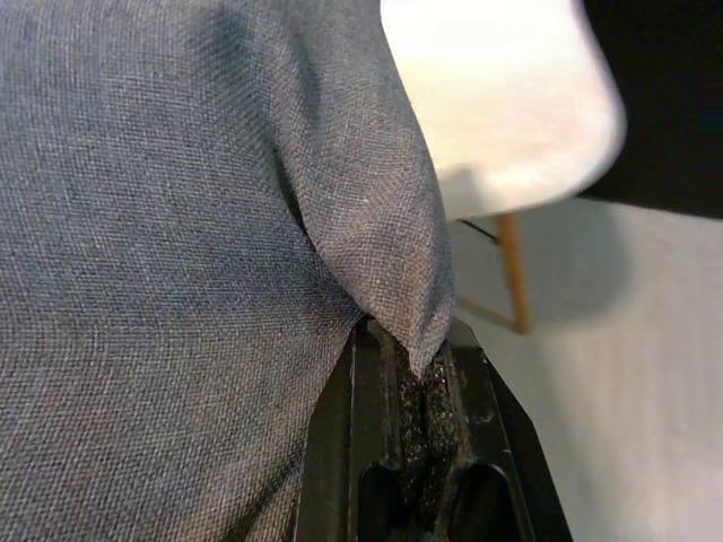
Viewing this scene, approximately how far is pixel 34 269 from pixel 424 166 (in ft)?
0.249

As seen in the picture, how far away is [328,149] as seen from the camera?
0.100 m

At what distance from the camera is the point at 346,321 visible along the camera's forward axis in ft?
0.342

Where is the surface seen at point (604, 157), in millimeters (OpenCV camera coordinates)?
(261, -116, 488)

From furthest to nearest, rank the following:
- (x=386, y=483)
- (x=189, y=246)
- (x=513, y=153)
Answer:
1. (x=513, y=153)
2. (x=189, y=246)
3. (x=386, y=483)

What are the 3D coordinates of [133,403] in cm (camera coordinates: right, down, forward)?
(-4.0, 2.4, 7.9)

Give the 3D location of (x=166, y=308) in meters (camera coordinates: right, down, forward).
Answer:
(-0.037, 0.008, 0.086)

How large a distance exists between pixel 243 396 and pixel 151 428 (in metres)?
0.017

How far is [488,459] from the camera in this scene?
6.5 centimetres

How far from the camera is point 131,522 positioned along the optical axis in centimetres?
7.3

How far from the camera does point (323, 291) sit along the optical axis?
10.3 centimetres

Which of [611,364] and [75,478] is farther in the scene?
[611,364]

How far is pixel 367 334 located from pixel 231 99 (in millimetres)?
57

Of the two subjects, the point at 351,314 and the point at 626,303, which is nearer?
the point at 351,314

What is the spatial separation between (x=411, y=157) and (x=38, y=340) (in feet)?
0.255

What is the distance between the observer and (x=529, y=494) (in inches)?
2.46

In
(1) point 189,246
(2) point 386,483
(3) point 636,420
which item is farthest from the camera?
(3) point 636,420

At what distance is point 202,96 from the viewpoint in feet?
0.303

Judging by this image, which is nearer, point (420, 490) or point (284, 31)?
point (420, 490)

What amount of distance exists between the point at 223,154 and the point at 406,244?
4.2cm

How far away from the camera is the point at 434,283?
8.4cm

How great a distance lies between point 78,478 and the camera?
72mm

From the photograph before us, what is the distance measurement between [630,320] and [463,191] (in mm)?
543
